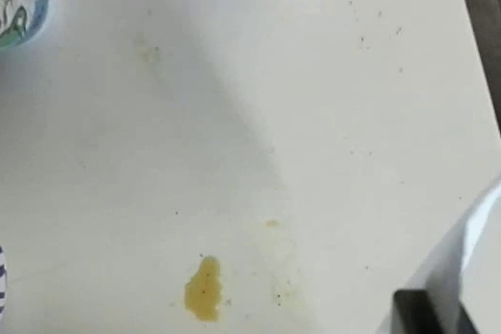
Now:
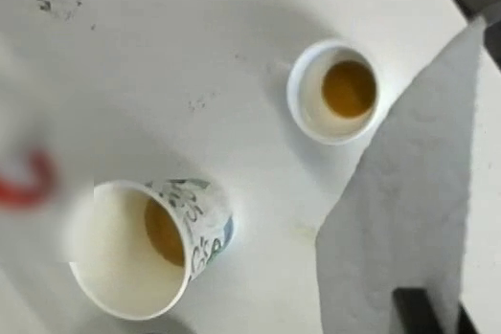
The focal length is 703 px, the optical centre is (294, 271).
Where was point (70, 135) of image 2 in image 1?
out of view
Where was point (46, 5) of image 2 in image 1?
out of view
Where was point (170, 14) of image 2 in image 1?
out of view
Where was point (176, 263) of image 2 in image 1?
out of view
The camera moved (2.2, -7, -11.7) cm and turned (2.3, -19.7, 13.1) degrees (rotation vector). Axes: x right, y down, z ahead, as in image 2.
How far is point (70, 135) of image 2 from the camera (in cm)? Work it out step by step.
In image 1: out of view, so can't triangulate
Depth by eye ≈ 55.1 cm
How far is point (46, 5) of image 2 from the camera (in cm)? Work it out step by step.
In image 1: out of view, so can't triangulate
Depth by eye ≈ 52.8 cm
